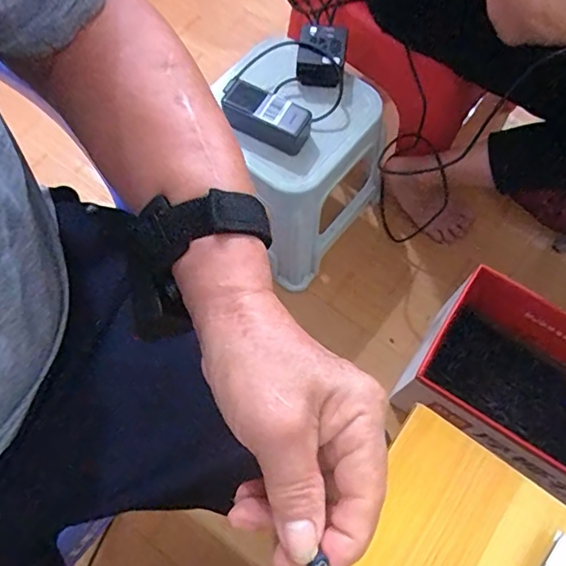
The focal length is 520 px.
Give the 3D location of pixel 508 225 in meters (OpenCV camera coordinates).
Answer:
(0.464, -0.119, 1.068)

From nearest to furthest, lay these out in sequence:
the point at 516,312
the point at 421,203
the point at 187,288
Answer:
the point at 187,288 < the point at 516,312 < the point at 421,203

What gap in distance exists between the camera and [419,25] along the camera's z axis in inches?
33.37

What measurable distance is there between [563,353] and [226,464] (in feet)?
2.140

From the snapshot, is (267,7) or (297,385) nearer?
(297,385)

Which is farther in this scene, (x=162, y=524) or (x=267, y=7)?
(x=267, y=7)

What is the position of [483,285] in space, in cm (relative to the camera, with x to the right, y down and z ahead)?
(32.3, 0.3, 83.8)

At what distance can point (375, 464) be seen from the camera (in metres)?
0.227

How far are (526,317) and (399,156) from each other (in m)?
0.411

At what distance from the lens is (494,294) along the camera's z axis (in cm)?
83.9

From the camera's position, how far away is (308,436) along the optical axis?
0.744ft

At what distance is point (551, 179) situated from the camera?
1.006m

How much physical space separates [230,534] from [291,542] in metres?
0.687

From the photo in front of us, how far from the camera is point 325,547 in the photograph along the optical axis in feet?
0.730

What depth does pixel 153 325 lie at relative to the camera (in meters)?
0.380

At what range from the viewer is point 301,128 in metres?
0.792

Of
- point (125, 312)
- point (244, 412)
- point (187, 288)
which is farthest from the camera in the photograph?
point (125, 312)

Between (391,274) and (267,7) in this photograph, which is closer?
(391,274)

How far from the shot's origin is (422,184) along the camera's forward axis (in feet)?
3.370

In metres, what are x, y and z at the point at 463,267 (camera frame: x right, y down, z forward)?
(0.365, -0.031, 1.054)

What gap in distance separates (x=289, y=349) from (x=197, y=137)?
0.129m

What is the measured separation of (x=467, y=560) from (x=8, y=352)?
34.6cm

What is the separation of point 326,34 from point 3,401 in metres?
0.759
